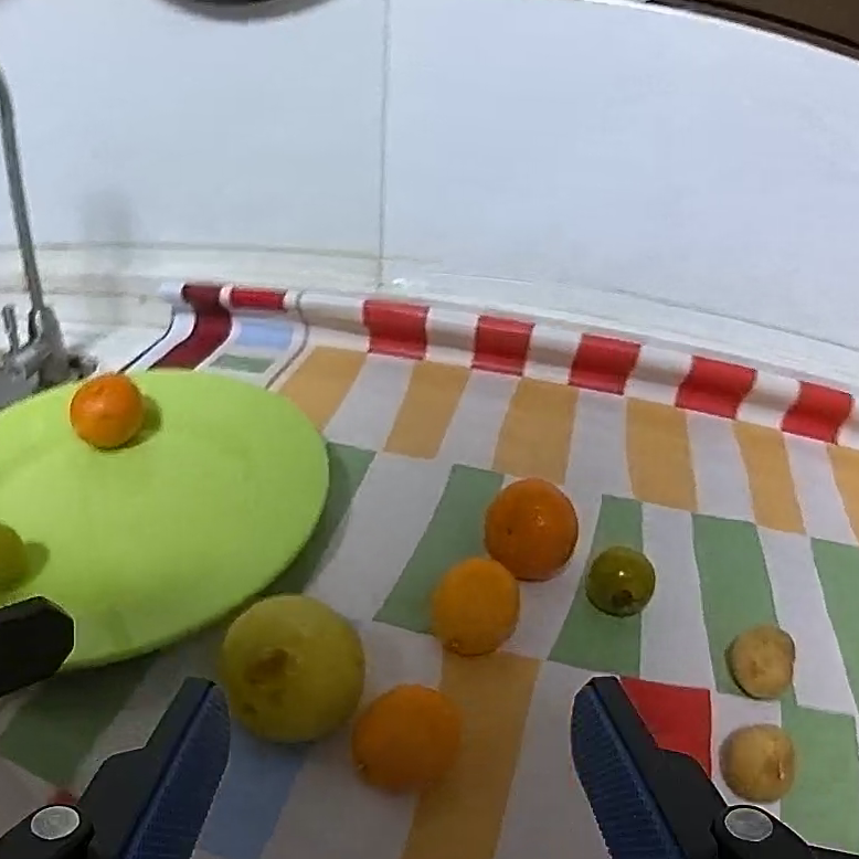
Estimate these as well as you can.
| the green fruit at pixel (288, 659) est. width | 4.5 centimeters. |
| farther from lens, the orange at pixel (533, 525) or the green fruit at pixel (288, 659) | The orange. |
